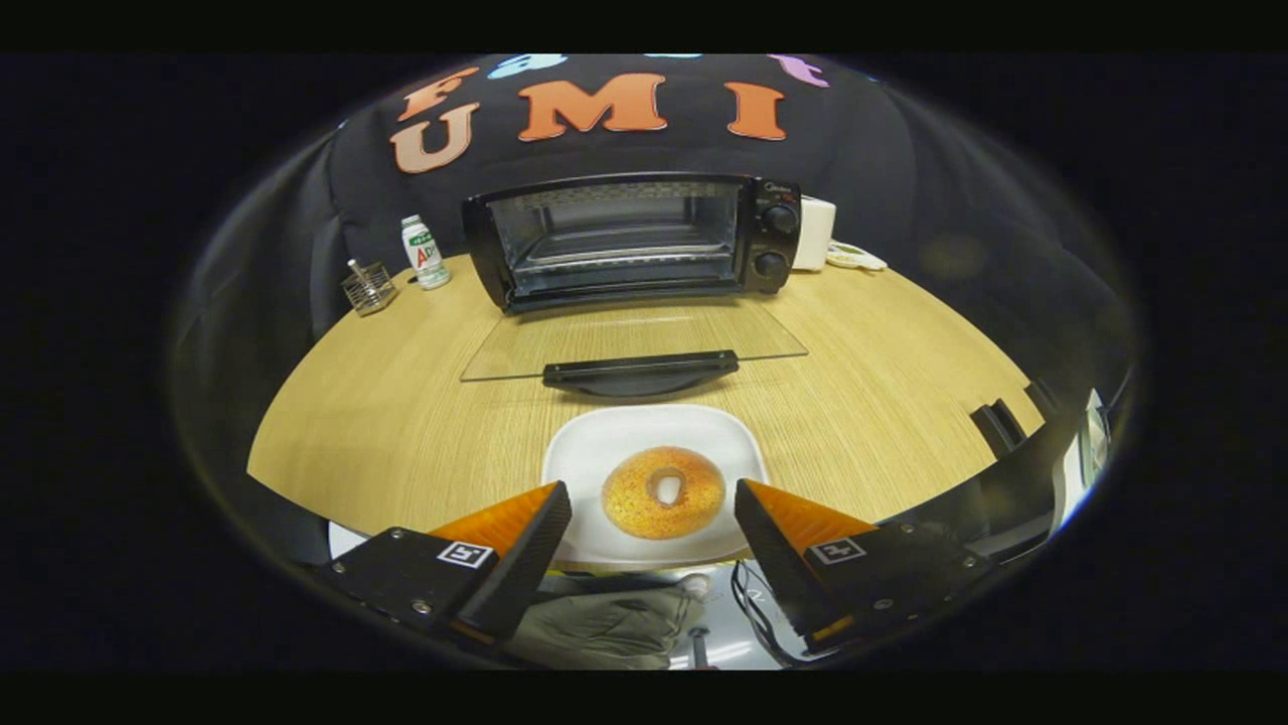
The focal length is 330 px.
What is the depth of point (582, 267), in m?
0.380
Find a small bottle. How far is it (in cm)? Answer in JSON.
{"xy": [418, 240], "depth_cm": 46.2}
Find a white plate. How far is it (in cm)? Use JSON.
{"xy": [606, 434], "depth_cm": 25.4}
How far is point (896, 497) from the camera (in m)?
0.194
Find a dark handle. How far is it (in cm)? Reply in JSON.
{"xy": [664, 374], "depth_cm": 26.2}
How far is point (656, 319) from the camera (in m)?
0.385
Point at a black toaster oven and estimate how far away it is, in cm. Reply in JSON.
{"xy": [650, 258], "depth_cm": 37.7}
